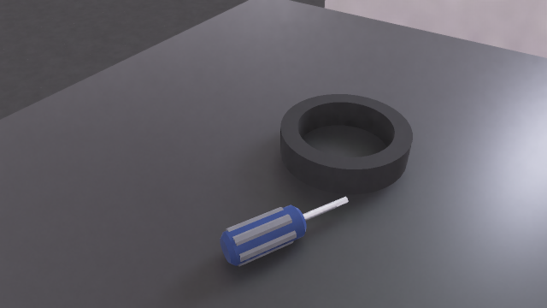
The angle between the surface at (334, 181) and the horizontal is 90 degrees.
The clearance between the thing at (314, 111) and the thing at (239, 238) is 1.6 cm.
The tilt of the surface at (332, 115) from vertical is 0 degrees.
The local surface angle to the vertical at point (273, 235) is 38 degrees.
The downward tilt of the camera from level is 38 degrees.
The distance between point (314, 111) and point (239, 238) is 15.3 cm.
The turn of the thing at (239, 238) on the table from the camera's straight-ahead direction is 61 degrees.
